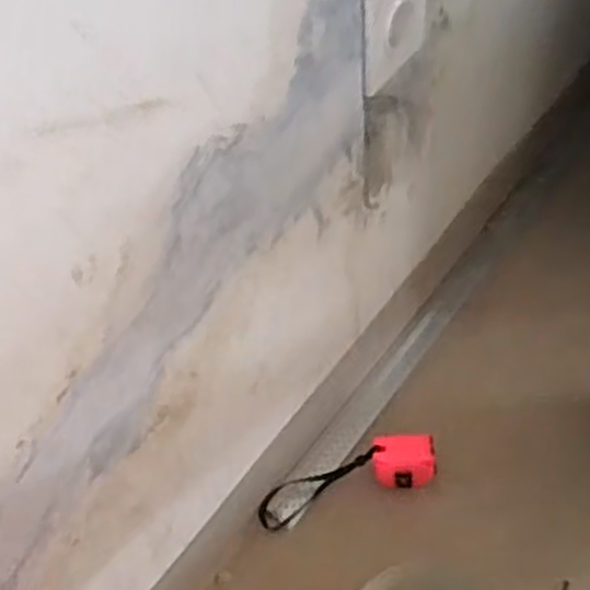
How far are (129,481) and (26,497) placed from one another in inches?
4.42

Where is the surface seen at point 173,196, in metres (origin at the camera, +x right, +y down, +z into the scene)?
(-0.079, -0.064, 0.552)

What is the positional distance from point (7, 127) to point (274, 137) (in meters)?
0.246

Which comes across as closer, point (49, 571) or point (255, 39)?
point (255, 39)

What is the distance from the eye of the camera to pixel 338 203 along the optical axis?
0.753 meters

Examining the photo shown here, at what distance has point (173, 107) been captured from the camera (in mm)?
511

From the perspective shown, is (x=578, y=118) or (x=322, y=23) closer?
(x=322, y=23)

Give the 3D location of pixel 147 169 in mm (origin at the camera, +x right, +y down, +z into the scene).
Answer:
(-90, -76, 515)

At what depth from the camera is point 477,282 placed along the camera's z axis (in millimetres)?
1139

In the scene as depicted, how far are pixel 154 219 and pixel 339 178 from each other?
240 mm

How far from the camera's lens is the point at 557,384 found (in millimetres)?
1039

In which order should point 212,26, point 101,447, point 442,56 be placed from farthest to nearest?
point 442,56
point 101,447
point 212,26

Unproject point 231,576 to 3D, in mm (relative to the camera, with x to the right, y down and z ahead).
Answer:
(-68, 301, 879)

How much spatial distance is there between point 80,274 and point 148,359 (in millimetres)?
116

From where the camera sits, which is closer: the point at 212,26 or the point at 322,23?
the point at 212,26

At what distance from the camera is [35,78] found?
1.354ft

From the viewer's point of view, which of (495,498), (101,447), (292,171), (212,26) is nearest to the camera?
(212,26)

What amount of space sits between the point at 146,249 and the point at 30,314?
0.321 ft

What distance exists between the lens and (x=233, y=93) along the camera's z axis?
554 mm

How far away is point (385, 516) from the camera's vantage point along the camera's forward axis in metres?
0.915

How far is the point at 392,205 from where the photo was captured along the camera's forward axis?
2.838 ft

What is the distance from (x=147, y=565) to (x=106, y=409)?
0.753ft

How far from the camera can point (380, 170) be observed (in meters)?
0.800
